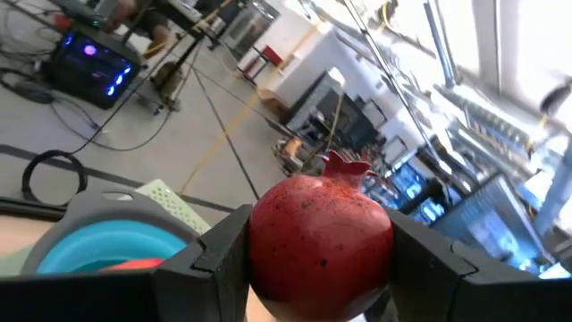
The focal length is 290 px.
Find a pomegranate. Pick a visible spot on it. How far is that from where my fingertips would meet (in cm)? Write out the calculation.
Where the fingertips would meet: at (315, 214), depth ~ 11.0 cm
Pomegranate: at (320, 233), depth ~ 7.6 cm
Ahead = object depth - fingertip depth = 7.6 - 11.0 = -3.4 cm
Right of the fingertips ~ -0.2 cm
Down from the fingertips ~ -0.1 cm
Total distance = sqrt(ahead**2 + right**2 + down**2) = sqrt((-3.4)**2 + (-0.2)**2 + (-0.1)**2) = 3.4 cm
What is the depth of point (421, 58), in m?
4.95
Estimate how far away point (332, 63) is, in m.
5.23
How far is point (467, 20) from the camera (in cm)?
361.9
